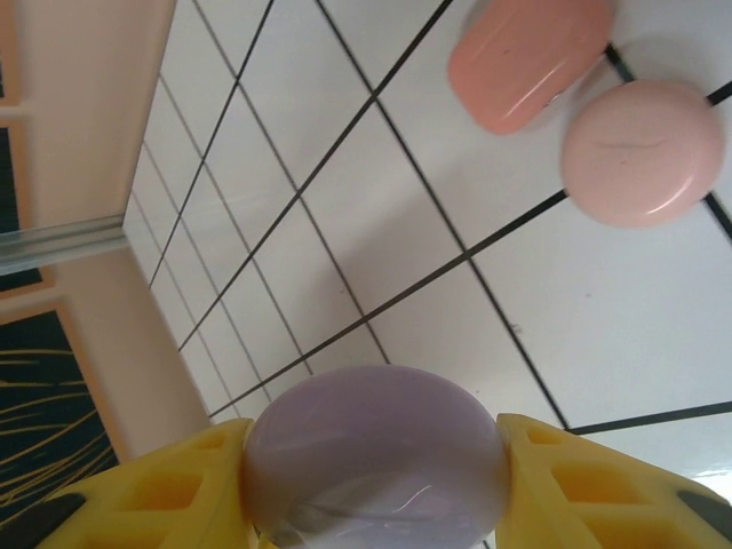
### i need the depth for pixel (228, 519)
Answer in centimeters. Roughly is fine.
7 centimeters

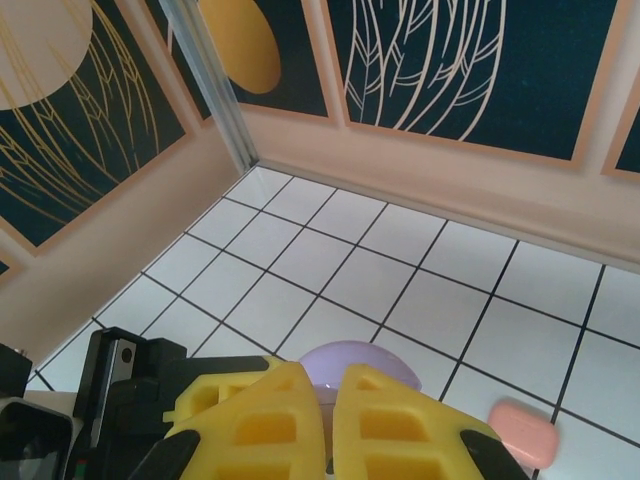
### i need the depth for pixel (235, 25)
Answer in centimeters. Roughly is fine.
61 centimeters

